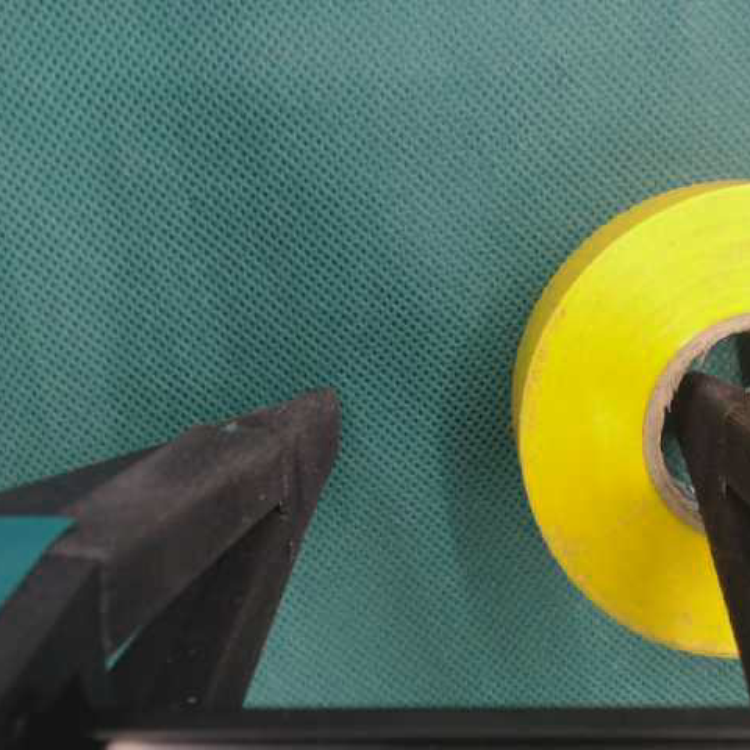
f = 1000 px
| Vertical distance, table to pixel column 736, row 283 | 0.023 m. |
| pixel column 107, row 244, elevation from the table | 0.000 m. |
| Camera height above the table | 0.157 m. |
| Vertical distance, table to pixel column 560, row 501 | 0.025 m. |
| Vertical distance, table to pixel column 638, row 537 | 0.025 m. |
